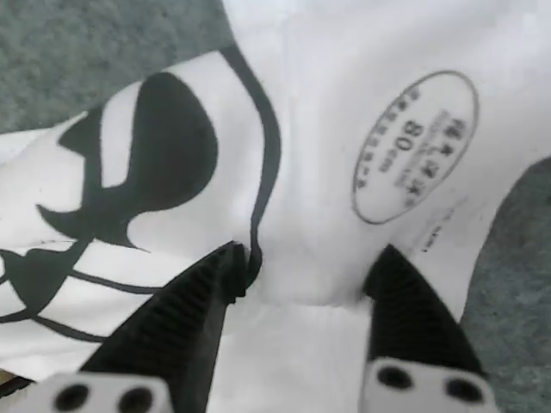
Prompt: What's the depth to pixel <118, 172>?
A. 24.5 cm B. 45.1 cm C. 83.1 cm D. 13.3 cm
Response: D

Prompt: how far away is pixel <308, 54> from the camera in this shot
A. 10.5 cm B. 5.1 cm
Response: A

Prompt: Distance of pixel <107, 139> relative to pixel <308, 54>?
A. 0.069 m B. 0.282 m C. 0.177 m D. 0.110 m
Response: A

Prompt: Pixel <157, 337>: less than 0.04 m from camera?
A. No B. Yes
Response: A

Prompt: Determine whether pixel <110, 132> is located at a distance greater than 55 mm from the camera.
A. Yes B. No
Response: A

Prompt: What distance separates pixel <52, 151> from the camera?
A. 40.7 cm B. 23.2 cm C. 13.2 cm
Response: C

